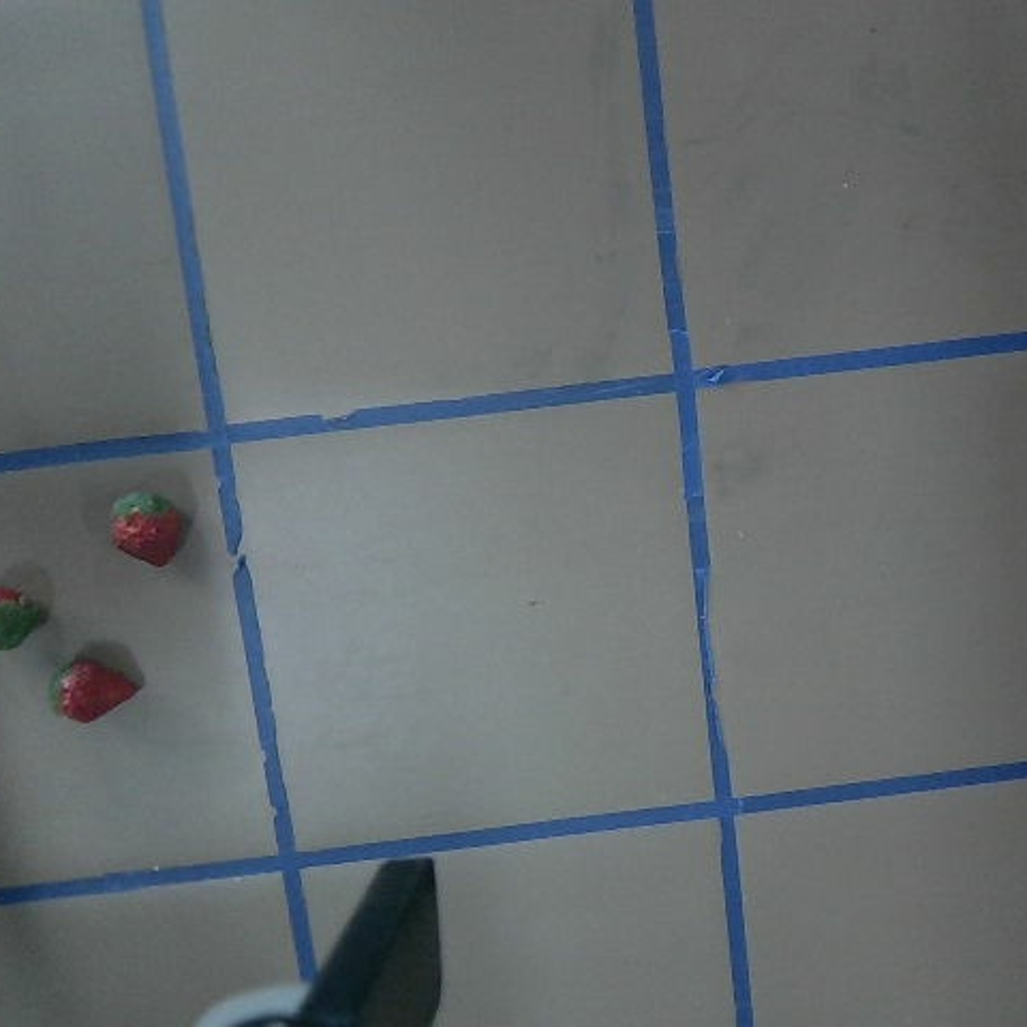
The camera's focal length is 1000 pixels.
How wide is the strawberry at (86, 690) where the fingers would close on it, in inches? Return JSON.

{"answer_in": 1.2}

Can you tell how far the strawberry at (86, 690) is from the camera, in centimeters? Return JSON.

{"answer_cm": 50.5}

